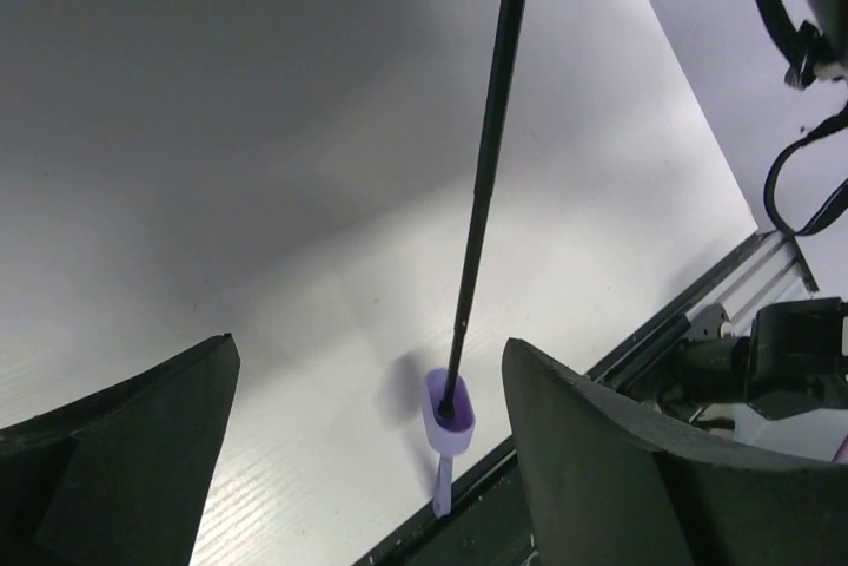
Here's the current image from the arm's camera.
Looking at this frame, how far are the fingertips from the thin black shaft at (x=482, y=177)? In centimeters, please. Format: JSON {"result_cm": 10.6}
